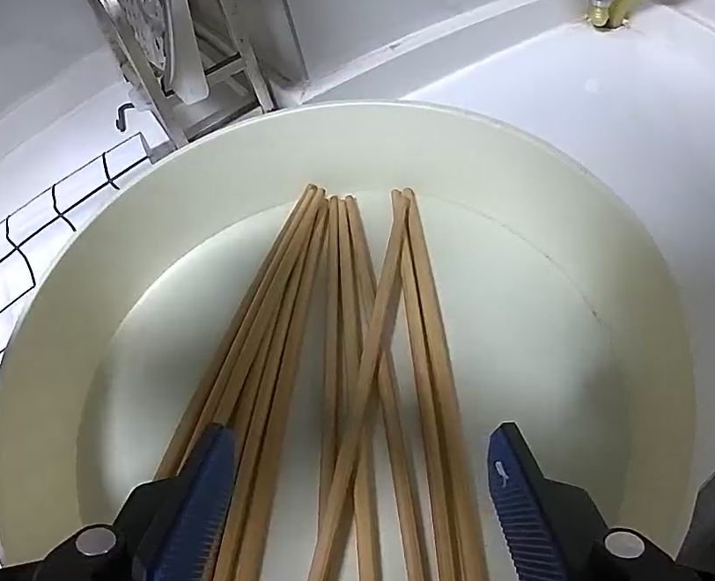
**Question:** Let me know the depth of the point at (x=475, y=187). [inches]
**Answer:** 10.6 inches

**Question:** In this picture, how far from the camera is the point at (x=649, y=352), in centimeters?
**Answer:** 18.8 centimeters

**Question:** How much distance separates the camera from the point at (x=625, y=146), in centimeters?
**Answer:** 32.6 centimeters

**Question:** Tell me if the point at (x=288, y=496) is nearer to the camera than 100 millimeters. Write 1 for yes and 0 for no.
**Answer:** 0

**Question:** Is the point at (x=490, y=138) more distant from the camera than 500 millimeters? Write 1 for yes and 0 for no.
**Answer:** 0

